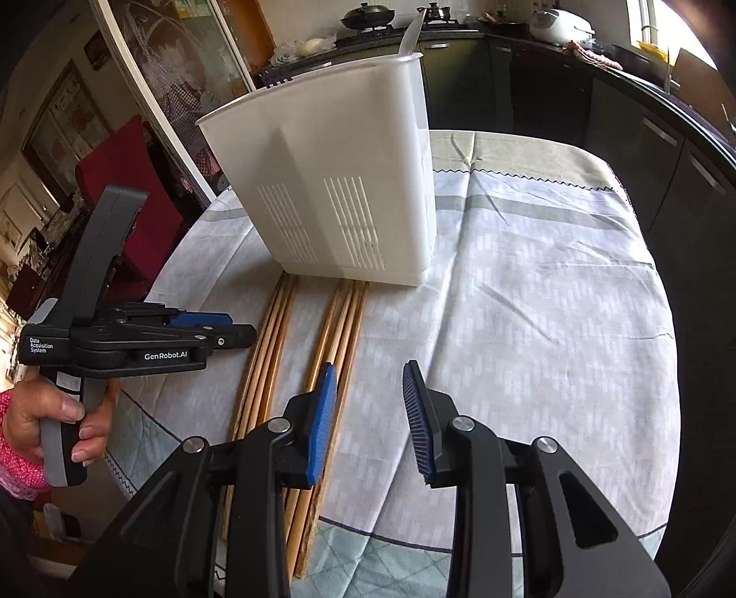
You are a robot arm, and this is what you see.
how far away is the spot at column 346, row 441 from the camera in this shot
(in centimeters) 16.7cm
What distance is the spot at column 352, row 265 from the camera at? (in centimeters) 21.2cm
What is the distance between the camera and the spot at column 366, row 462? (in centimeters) 15.6cm
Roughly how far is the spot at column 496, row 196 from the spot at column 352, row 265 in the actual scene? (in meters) 0.168m
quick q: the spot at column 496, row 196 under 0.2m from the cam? nope
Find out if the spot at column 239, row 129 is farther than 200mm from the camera nope
